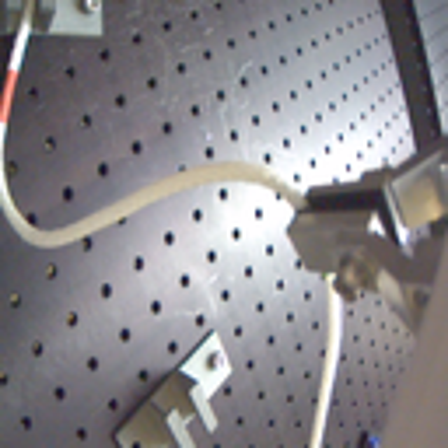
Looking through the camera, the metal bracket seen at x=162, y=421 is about 22 cm away.
